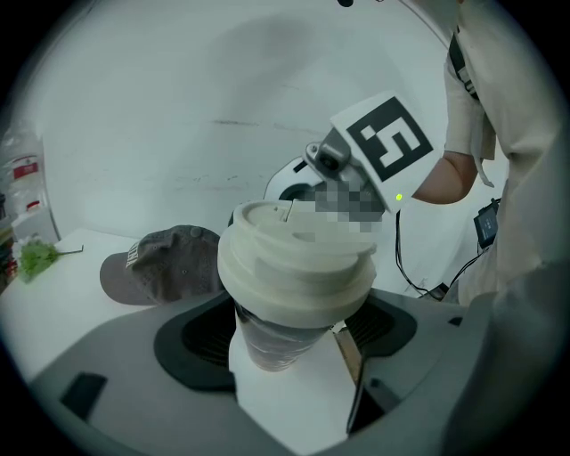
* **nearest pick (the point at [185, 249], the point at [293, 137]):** point at [185, 249]
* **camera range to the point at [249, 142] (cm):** 29
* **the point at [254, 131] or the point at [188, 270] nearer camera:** point at [188, 270]
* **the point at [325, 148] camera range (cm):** 12
